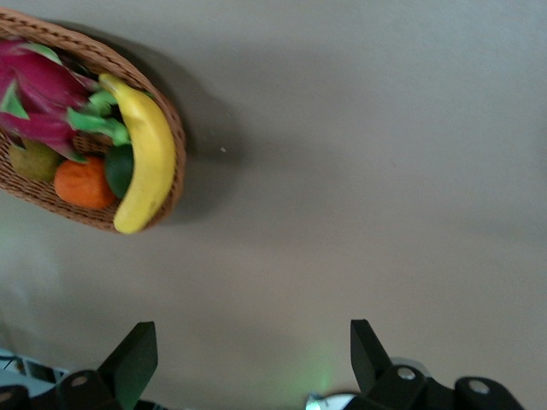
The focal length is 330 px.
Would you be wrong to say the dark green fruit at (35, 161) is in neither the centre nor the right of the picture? No.
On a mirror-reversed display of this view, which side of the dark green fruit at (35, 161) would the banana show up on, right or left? Left.
